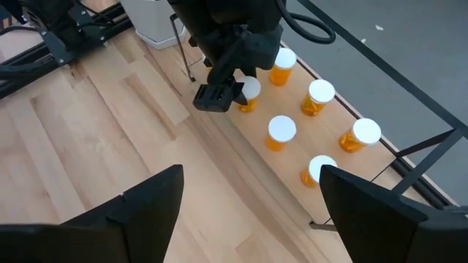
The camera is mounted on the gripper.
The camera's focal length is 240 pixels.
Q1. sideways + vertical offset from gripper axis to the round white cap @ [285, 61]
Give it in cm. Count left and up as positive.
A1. [-8.7, 2.4]

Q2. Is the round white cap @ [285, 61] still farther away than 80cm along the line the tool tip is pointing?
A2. No

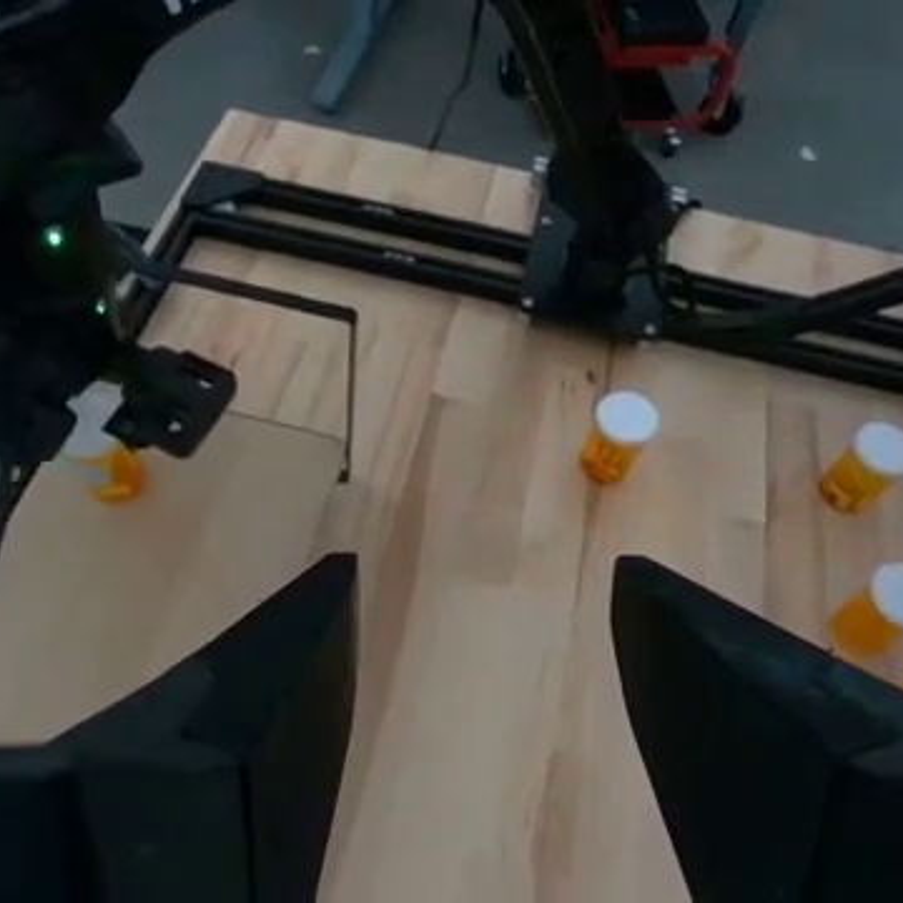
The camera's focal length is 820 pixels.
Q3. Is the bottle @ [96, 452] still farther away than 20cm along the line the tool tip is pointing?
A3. Yes

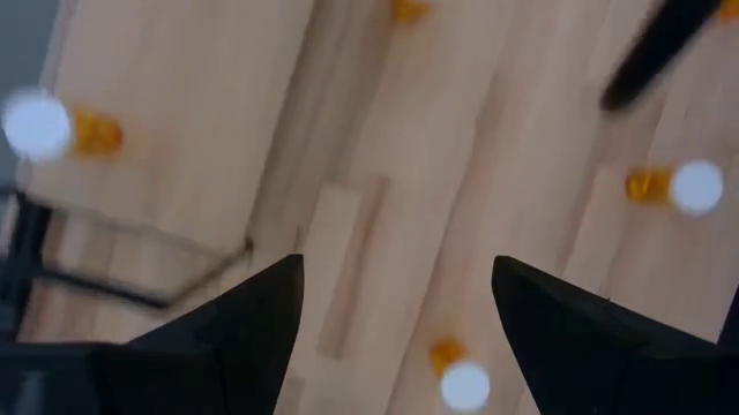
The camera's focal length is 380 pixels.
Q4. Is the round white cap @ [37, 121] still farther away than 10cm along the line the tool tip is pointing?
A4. Yes

